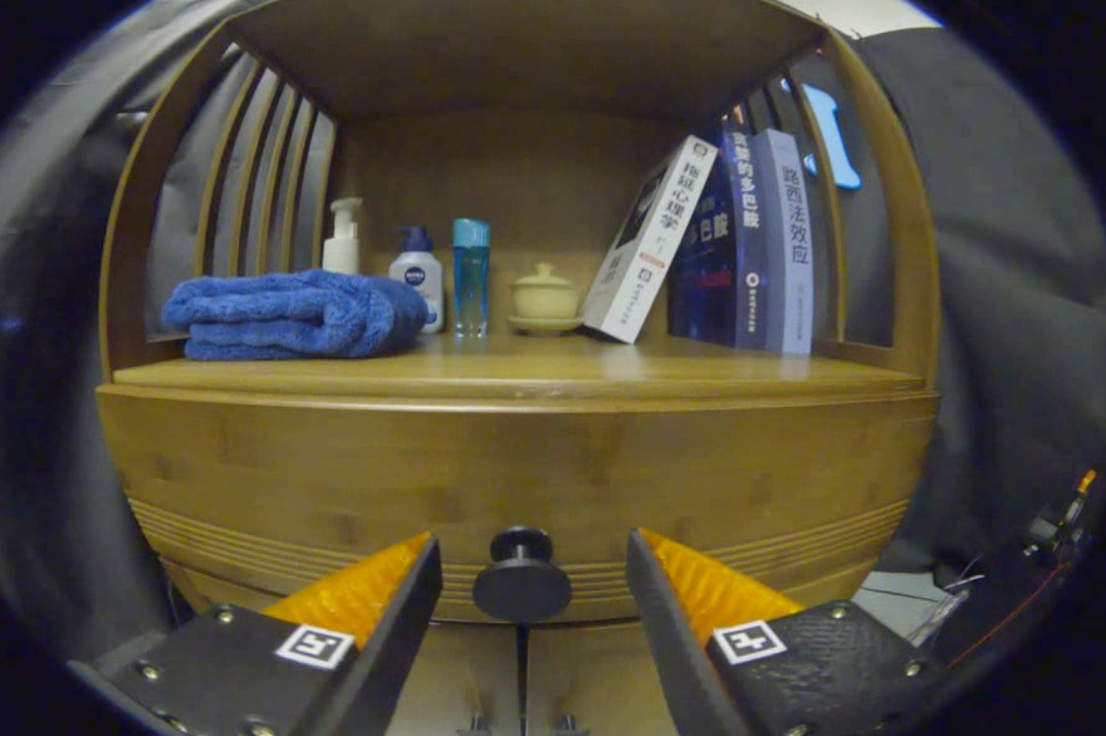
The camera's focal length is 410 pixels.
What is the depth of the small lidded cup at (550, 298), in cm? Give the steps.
Real span ≈ 6.9 cm
Edge pixels: (510, 298), (580, 298)
Apparent span = 580 − 510 = 70 px
Distance from the camera = focal length × real span / apparent span = 410 × 6.9 / 70 = 40.4 cm
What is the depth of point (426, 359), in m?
0.230
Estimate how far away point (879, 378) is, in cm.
18.7
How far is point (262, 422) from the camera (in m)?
0.153
